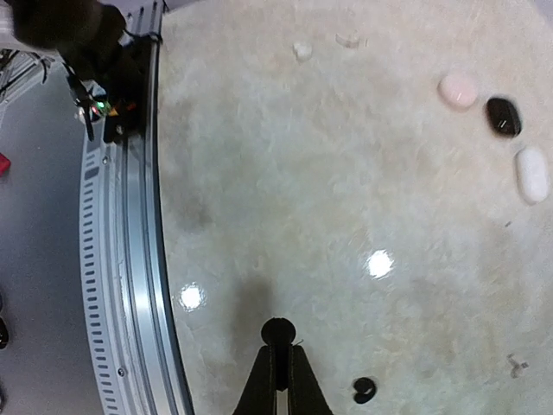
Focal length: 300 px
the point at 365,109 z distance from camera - 31 cm
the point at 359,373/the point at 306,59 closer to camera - the point at 359,373
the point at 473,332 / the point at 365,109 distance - 27 cm
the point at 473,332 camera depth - 24 cm
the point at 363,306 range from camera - 26 cm
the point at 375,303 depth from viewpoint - 26 cm
